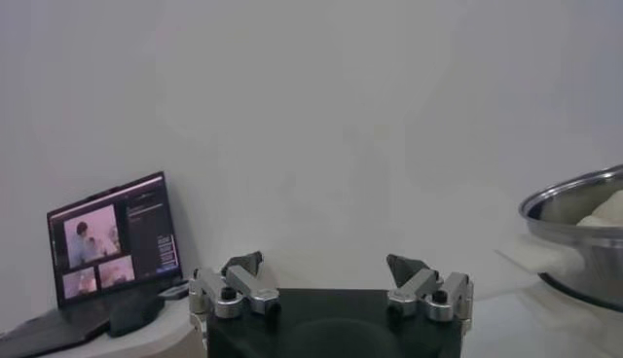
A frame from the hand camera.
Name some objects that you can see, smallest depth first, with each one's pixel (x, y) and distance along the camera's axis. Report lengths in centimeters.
- metal pan: [553, 214], 41.2 cm
- black computer mouse: [131, 314], 46.3 cm
- black laptop: [113, 245], 77.0 cm

